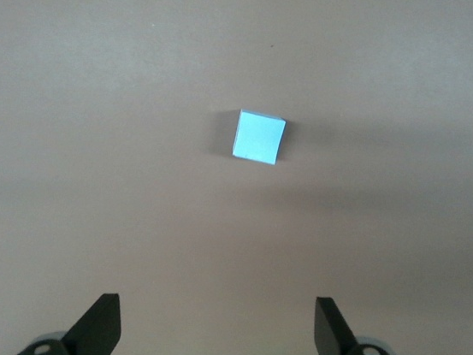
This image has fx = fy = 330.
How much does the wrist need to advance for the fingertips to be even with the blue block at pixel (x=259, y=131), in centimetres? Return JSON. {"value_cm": 29}
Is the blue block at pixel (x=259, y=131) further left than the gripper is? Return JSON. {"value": false}
